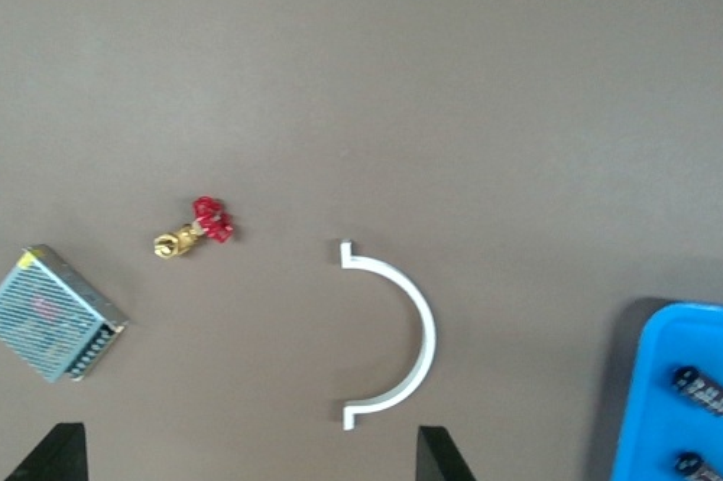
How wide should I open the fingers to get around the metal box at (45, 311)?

129 millimeters

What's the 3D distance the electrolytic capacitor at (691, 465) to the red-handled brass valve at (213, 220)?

534 millimeters

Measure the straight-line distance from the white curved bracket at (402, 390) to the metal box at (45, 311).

385 millimeters

